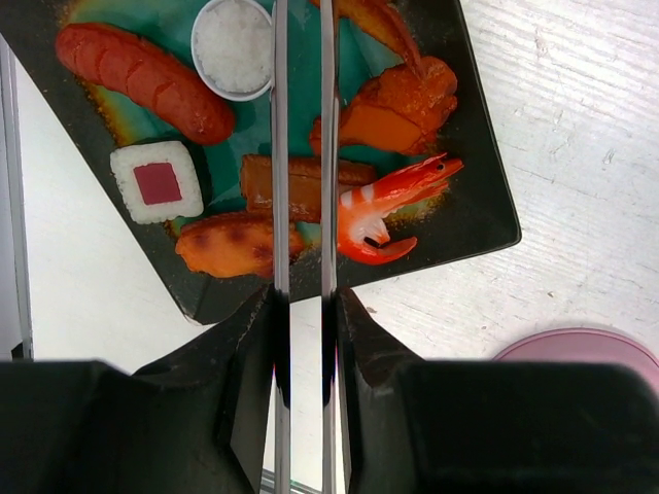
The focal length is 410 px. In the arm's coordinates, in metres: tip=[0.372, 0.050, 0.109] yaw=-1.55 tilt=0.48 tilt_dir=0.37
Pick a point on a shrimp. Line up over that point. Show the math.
Shrimp: pixel (367, 205)
Spot straight below the gripper: (343, 209)
Gap right in the image ≈ 0.016 m
Gap up in the image ≈ 0.017 m
Image right, in the arm's axes = (cos(yaw), sin(yaw)) = (cos(-1.55), sin(-1.55)) = (0.021, -1.000)
Image up, in the arm's axes = (-sin(yaw), cos(yaw)) = (1.000, 0.021)
Move = gap right × image right + gap up × image up = 0.016 × (0.021, -1.000) + 0.017 × (1.000, 0.021) = (0.017, -0.016) m
Target = tip + move = (0.372, 0.050) + (0.017, -0.016) = (0.389, 0.034) m
Distance to move = √(0.017² + (-0.016)²) = 0.023 m
Lined up to begin with (within 0.02 m)? 0.023 ≥ 0.02, so no
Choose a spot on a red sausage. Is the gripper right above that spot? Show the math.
Red sausage: pixel (106, 56)
Spot straight below the gripper: (343, 209)
Gap right in the image ≈ -0.105 m
Gap up in the image ≈ 0.082 m
Image right, in the arm's axes = (cos(yaw), sin(yaw)) = (cos(-1.55), sin(-1.55)) = (0.021, -1.000)
Image up, in the arm's axes = (-sin(yaw), cos(yaw)) = (1.000, 0.021)
Move = gap right × image right + gap up × image up = -0.105 × (0.021, -1.000) + 0.082 × (1.000, 0.021) = (0.080, 0.107) m
Target = tip + move = (0.372, 0.050) + (0.080, 0.107) = (0.452, 0.157) m
Distance to move = √(0.080² + 0.107²) = 0.134 m
Lined up (within 0.02 m)? 0.134 ≥ 0.02, so no
